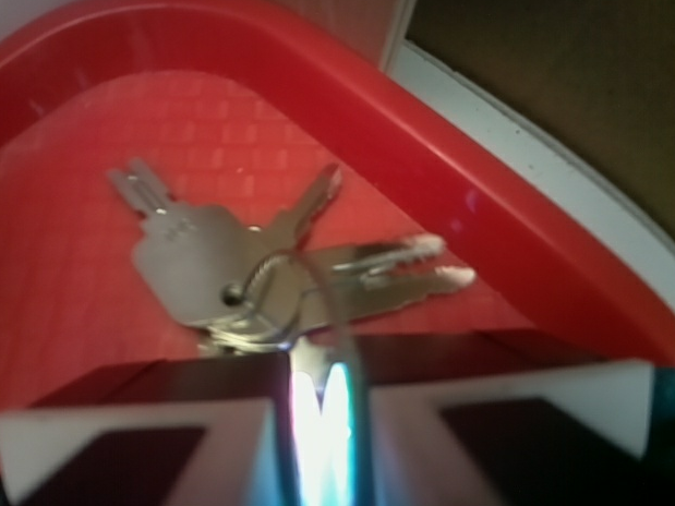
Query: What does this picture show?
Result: A bunch of silver keys lies in a red plastic container, with the gripper's jaws in front of it.
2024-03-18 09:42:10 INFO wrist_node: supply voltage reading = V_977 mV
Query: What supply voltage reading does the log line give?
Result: V_977 mV
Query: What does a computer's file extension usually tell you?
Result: It usually tells you what type of file it is.
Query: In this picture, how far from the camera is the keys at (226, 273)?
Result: Somewhere near 72 millimeters.
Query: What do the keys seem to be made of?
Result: They seem to be made of metal.
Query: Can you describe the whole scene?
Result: Several silver keys on a ring rest on the textured bottom of a red container with a raised, rounded rim. The gripper's jaws reach in from the bottom edge, with a bright glare between them. Outside the container, a pale strip and a dark brownish area can be seen in the top right corner.
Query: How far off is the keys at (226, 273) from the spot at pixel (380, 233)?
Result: The distance is about 37 millimeters.
